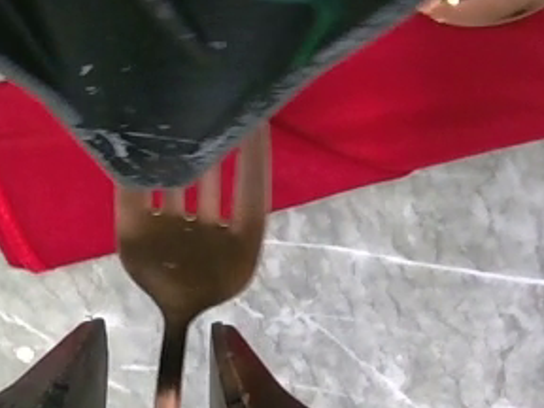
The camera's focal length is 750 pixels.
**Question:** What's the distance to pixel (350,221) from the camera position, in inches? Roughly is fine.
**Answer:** Around 13 in.

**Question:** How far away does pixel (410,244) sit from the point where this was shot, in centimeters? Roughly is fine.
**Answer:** Pixel (410,244) sits about 33 cm away.

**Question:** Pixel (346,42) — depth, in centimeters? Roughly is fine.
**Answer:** That's 8 cm.

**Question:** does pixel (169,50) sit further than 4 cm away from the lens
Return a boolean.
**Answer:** true

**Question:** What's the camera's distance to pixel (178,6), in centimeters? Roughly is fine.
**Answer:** Roughly 8 cm from the viewpoint.

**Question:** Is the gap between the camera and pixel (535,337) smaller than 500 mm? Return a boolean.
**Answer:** true

